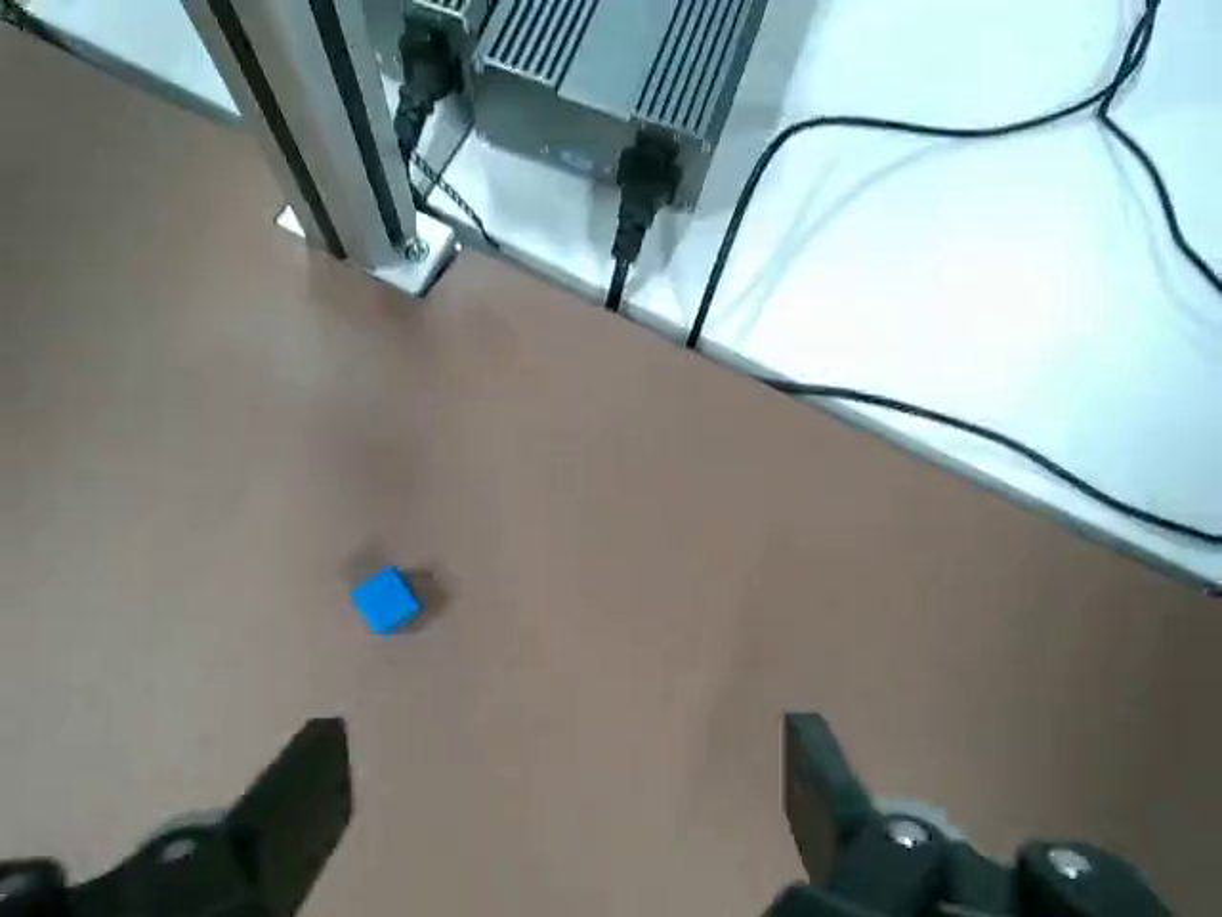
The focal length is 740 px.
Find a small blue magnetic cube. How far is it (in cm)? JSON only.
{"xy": [384, 600], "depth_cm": 30.4}
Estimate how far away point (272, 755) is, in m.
0.292
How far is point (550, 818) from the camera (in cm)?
29.5
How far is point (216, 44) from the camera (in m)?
0.232
